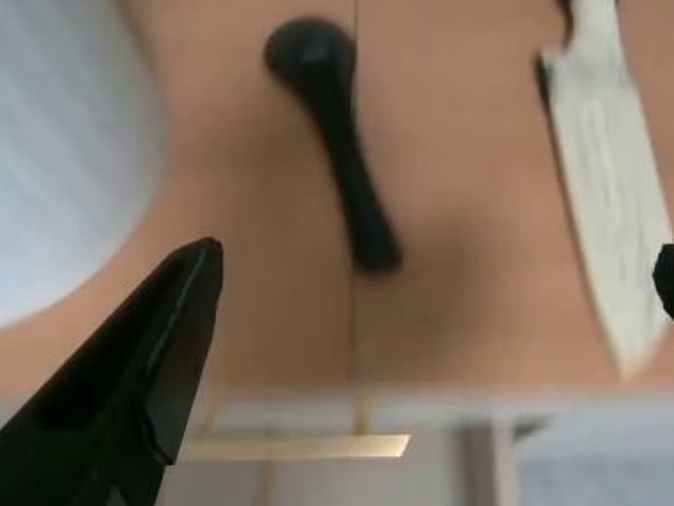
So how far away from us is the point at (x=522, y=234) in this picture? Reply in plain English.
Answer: Roughly 258 mm from the viewpoint.
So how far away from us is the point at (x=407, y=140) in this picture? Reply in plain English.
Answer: Roughly 288 mm from the viewpoint.
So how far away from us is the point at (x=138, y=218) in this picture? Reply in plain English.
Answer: Roughly 268 mm from the viewpoint.
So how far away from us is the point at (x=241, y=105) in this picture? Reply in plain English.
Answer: Roughly 295 mm from the viewpoint.
